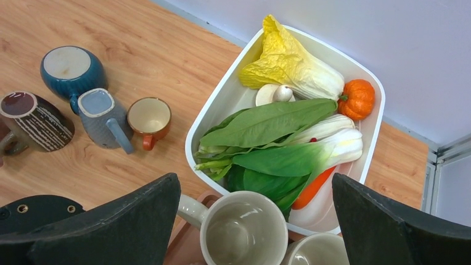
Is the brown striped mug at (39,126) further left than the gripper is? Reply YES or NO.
YES
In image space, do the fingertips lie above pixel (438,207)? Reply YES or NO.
YES.
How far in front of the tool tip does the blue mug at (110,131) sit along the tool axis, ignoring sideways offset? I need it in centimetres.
About 18.1 cm, forward only.
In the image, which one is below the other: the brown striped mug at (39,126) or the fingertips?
In the image, the fingertips are below the brown striped mug at (39,126).
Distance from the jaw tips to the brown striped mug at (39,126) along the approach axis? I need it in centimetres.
16.6 cm more.
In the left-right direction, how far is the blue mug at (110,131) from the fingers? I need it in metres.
0.212 m left to line up with the blue mug at (110,131).
